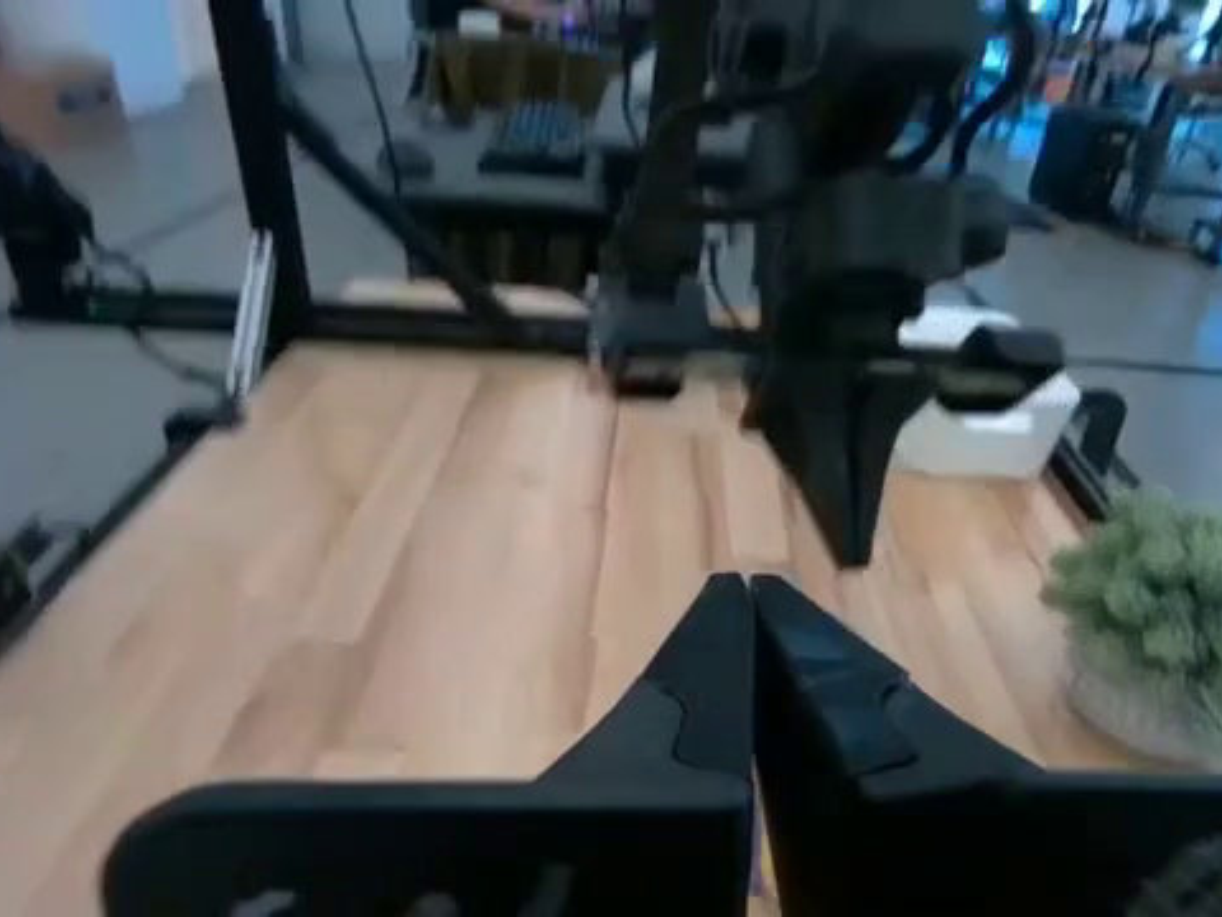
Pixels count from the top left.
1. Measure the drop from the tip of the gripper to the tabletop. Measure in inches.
11.9
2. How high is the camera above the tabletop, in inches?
14.8
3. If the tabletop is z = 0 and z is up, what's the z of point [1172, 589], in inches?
4.5
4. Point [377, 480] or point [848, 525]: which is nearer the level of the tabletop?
point [377, 480]
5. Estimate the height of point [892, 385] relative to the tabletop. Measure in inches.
9.2
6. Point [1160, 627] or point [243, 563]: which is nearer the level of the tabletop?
point [243, 563]
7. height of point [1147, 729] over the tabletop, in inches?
1.2
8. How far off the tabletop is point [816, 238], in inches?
11.2
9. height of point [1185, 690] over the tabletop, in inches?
3.0
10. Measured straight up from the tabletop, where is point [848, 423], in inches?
8.5
